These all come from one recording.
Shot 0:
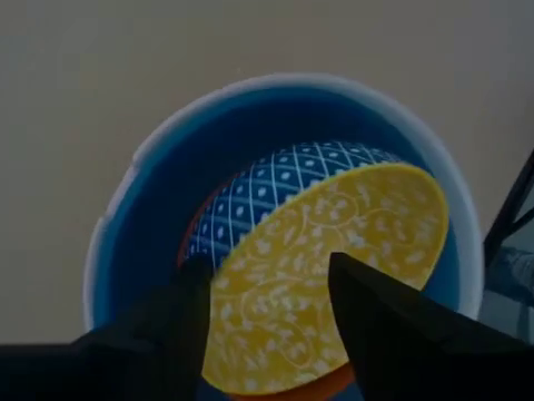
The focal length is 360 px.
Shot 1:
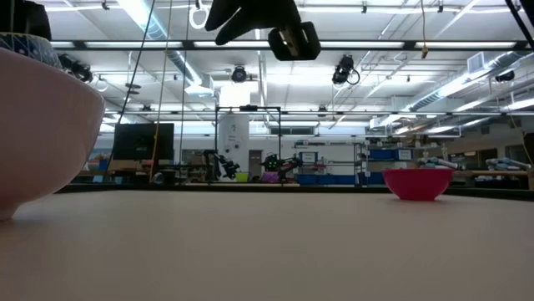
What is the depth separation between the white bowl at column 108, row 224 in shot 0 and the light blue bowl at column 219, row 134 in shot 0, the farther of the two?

Around 29 mm

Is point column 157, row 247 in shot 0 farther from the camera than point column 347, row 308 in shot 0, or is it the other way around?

Point column 157, row 247 in shot 0

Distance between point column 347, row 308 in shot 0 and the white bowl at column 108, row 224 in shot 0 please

Around 96 mm

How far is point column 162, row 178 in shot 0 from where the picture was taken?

Around 152 mm

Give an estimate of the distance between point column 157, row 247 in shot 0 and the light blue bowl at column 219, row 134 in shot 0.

Around 58 mm

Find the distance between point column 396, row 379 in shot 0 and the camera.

Around 71 mm

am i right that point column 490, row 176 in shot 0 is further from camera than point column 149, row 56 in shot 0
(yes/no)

Yes

